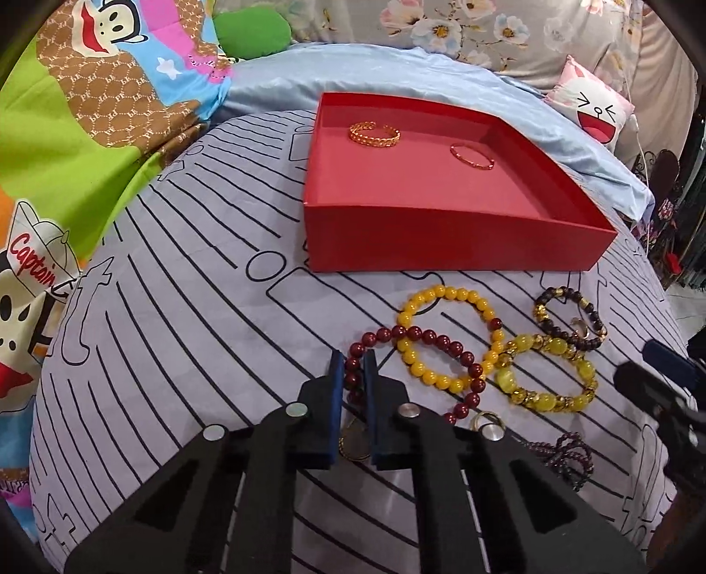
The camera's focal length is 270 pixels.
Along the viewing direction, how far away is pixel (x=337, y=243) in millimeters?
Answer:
Roughly 141 millimetres.
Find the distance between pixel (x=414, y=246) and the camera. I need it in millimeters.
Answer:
Roughly 146 millimetres.
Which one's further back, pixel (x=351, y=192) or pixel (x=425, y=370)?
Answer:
Pixel (x=351, y=192).
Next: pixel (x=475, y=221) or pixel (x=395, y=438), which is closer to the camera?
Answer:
Pixel (x=395, y=438).
